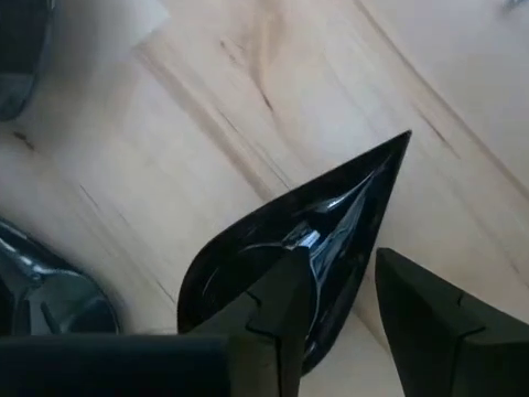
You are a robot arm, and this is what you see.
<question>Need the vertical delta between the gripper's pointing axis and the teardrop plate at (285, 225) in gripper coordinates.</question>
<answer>0.7 centimeters up.</answer>
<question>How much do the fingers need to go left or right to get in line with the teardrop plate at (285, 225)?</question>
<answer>1.8 centimeters to the left.</answer>
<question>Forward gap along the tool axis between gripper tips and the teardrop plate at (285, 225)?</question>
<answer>1.1 centimeters.</answer>
